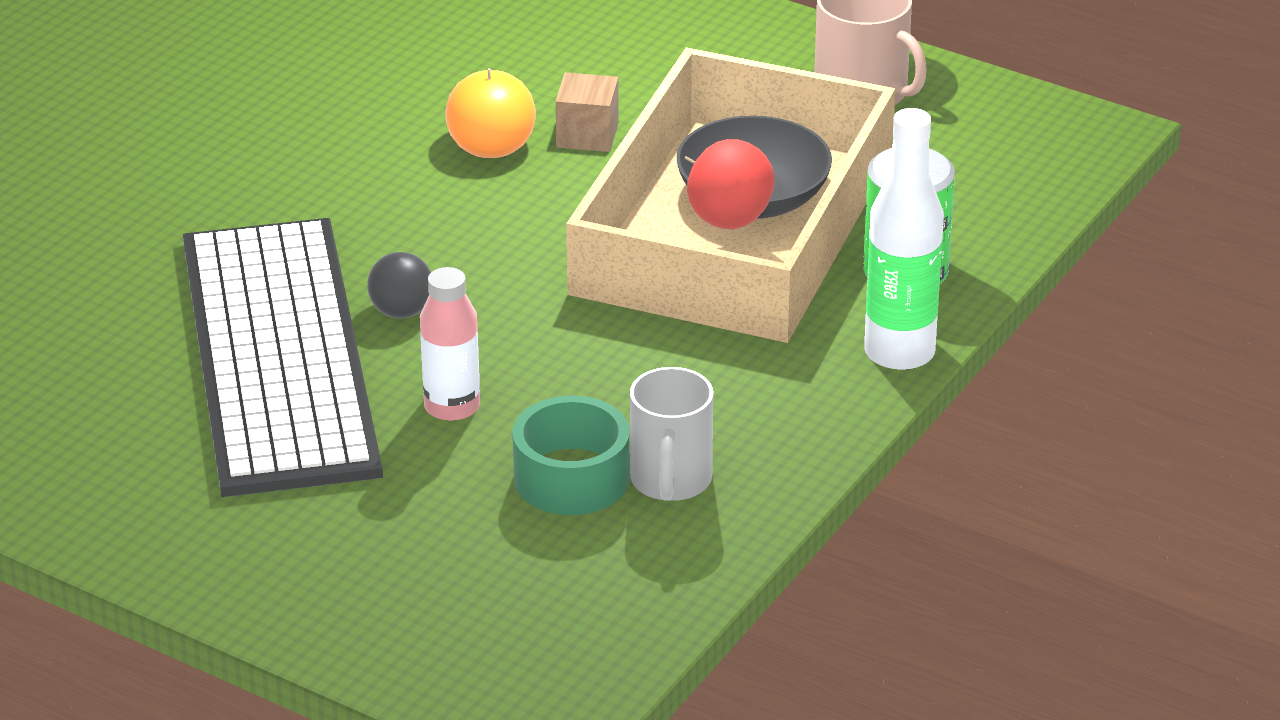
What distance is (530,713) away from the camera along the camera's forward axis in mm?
2557

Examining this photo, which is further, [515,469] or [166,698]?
[166,698]

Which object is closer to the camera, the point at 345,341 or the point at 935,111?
the point at 345,341

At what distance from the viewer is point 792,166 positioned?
311.0 cm

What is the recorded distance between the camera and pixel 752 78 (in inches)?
123.61

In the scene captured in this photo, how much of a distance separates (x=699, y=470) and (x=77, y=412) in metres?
0.52

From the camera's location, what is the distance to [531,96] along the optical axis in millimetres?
3132

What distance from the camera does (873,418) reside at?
2.84m

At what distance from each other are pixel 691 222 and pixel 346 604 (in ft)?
1.89

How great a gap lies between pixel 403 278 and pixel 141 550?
35.6 centimetres

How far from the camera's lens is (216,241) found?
3018 millimetres

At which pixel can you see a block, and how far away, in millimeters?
[587, 112], 3132 millimeters

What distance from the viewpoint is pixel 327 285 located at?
296.0 centimetres

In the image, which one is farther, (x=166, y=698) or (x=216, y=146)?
(x=166, y=698)

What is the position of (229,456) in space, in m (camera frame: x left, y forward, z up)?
(0.330, 2.773, -0.077)

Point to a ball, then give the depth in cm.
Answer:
[399, 284], 291.3 cm

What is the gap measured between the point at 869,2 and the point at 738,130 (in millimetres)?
210

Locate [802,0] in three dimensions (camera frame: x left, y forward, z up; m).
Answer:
(-0.240, 5.103, 0.531)

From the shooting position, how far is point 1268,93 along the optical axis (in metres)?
4.90
